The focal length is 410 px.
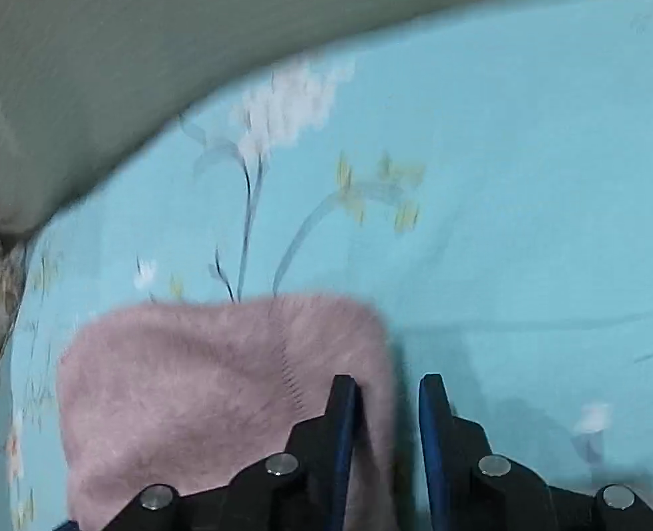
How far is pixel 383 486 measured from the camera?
12.1 centimetres

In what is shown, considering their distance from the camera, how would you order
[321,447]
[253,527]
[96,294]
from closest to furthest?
[253,527]
[321,447]
[96,294]

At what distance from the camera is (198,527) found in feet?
0.226

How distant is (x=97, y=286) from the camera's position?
300mm

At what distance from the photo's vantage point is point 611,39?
139mm

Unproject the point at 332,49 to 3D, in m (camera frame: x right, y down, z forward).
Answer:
(-0.001, -0.133, 0.231)

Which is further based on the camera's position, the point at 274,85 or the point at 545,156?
the point at 274,85

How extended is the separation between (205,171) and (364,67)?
116 mm

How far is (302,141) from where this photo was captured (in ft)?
0.715

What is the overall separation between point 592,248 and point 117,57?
1.017ft

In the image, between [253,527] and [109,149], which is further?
[109,149]

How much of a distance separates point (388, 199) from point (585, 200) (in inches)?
3.20

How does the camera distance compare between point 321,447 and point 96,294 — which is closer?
point 321,447

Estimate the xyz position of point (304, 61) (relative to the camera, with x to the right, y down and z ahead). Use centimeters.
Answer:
(-1.8, -12.9, 24.0)

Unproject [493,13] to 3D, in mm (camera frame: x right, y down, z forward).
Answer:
(86, -143, 185)

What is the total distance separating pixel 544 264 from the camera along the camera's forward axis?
0.126m

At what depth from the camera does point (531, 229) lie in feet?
0.436

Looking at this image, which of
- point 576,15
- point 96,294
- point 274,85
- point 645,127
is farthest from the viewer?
point 96,294

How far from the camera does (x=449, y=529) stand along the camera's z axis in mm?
65

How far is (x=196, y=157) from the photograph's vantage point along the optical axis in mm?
263

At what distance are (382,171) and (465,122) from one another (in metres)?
0.043

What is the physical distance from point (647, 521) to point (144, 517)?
0.328 ft

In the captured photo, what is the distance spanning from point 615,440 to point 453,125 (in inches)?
5.57
